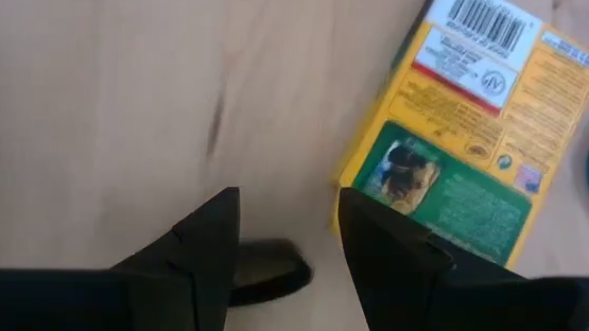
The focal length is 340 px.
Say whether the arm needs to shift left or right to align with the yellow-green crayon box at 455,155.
right

